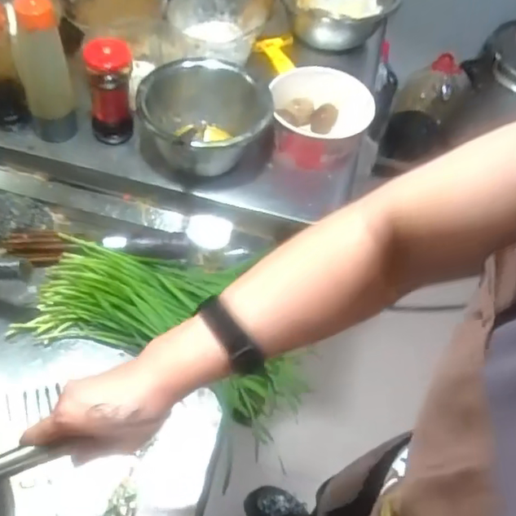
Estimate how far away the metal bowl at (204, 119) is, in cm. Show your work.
Endpoints: (136, 119), (272, 119)
Actual span ≈ 20.7 cm
Span in pixels = 272 - 136 = 136 px
Focal length ≈ 550 px
Depth = focal length × actual span / span in pixels = 550 × 20.7 / 136 = 83.7 cm
